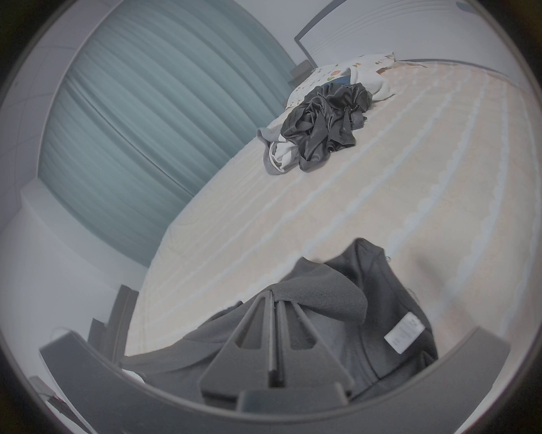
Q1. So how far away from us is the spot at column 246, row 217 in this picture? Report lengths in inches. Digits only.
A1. 14.0

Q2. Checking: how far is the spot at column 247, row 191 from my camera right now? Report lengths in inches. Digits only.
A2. 18.0

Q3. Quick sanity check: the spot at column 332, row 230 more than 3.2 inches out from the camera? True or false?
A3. True

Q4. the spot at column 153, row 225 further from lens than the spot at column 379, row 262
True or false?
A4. True

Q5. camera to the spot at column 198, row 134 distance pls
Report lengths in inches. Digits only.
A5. 47.0

